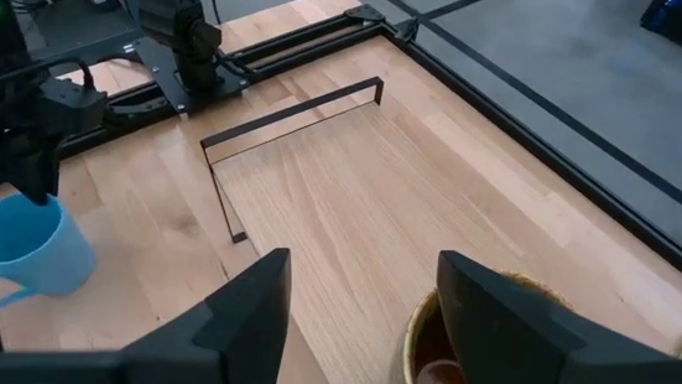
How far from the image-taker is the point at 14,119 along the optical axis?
0.348 metres

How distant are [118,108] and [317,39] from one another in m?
0.380

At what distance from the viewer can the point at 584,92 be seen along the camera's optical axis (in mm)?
2069

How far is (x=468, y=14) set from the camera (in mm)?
2447

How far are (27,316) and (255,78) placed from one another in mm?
459

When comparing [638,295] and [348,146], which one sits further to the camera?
[638,295]

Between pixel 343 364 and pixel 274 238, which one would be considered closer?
pixel 343 364

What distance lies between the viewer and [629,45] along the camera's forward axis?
2.344 meters

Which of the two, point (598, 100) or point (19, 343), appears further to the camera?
point (598, 100)

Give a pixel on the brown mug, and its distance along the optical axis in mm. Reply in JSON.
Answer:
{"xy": [435, 348], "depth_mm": 278}

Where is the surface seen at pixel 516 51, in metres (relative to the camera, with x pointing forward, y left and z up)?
(2.248, -0.969, 0.774)

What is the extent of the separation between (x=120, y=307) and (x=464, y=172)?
0.485 meters

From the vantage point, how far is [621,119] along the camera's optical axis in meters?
1.963

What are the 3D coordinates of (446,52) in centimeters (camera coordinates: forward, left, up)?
(220.9, -57.0, 75.5)

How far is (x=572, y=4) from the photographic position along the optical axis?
2.578 meters

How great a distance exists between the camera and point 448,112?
67.5 centimetres

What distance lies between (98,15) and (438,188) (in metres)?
2.088

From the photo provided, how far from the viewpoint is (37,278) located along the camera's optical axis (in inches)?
16.18
